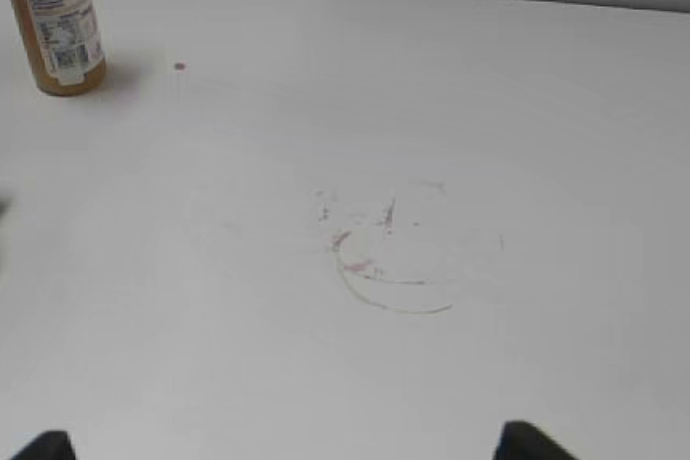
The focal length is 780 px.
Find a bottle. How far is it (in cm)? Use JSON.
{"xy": [53, 2], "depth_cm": 49.4}
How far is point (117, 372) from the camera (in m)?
0.39
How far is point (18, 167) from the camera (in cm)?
49.5
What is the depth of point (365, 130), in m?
0.51
